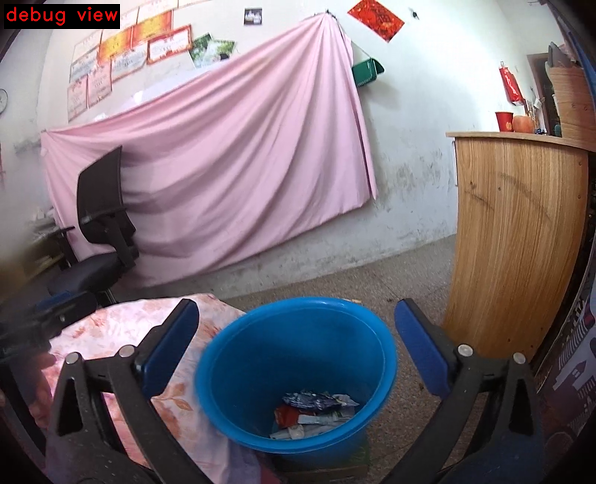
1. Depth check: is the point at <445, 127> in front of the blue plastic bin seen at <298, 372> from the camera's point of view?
No.
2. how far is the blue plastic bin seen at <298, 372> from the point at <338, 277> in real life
881 millimetres.
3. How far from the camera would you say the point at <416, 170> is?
1196 millimetres.
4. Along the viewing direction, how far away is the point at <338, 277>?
1246 millimetres.
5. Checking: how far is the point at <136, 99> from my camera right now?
827 millimetres.
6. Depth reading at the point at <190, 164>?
952 millimetres.
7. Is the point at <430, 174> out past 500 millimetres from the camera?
Yes.
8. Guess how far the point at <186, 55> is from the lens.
806 millimetres.
